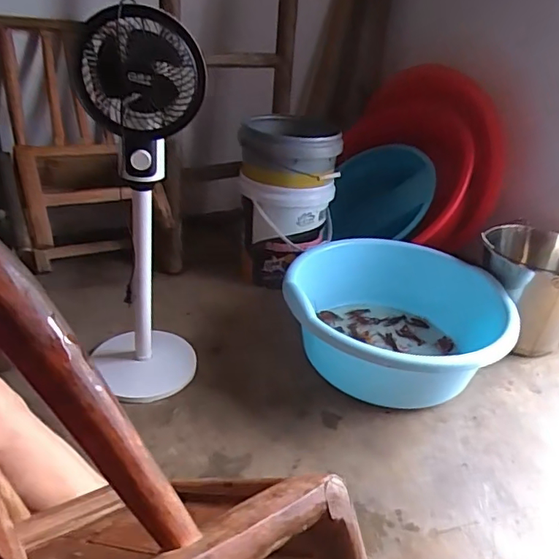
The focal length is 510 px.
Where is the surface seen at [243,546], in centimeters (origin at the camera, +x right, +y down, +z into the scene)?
(-2.7, 20.4, 39.5)

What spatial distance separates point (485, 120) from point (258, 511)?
58.60 inches

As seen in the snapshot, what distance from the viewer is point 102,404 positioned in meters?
0.35

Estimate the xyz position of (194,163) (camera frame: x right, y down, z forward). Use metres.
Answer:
(-0.250, -0.341, 1.482)

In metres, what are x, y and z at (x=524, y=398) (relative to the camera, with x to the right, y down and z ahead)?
(0.618, 0.300, 1.263)

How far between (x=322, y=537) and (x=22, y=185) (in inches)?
45.35

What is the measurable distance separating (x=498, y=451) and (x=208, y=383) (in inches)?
26.42

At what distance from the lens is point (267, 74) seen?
1.39 metres

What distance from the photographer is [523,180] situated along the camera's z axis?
1.54m

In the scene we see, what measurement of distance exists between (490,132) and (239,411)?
1.15 metres

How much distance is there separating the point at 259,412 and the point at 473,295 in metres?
0.68

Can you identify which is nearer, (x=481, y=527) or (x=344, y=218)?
(x=481, y=527)

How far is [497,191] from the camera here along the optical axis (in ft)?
5.20

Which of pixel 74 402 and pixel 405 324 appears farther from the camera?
pixel 405 324

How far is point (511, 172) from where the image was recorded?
155.2 cm

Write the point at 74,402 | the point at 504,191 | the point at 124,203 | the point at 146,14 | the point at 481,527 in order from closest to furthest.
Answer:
1. the point at 74,402
2. the point at 146,14
3. the point at 481,527
4. the point at 124,203
5. the point at 504,191

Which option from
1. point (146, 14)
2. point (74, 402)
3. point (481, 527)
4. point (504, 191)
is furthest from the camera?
point (504, 191)

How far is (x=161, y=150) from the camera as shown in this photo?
908 millimetres

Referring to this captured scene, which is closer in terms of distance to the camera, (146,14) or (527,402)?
(146,14)

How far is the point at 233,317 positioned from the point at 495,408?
71.1 cm

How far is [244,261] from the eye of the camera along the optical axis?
155.3cm

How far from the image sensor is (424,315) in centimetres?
145.1

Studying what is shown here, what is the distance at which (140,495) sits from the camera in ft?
1.19
